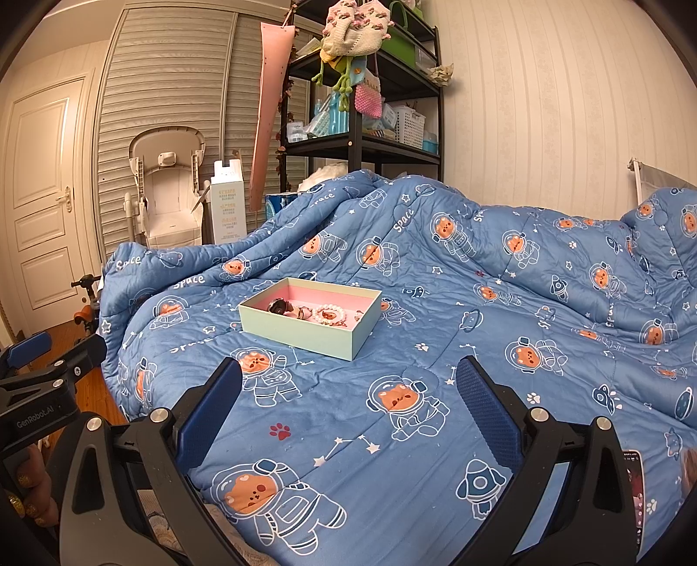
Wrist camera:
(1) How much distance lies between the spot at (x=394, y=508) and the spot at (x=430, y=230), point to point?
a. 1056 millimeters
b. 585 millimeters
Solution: b. 585 millimeters
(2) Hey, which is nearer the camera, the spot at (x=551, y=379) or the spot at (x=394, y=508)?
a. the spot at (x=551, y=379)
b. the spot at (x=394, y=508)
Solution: b. the spot at (x=394, y=508)
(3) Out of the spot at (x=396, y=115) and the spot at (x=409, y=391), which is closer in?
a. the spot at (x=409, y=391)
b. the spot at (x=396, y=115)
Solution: a. the spot at (x=409, y=391)
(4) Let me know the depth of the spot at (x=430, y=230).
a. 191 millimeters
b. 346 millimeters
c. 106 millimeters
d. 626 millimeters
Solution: d. 626 millimeters
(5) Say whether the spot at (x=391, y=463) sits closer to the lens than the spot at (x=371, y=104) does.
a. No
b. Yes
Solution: b. Yes
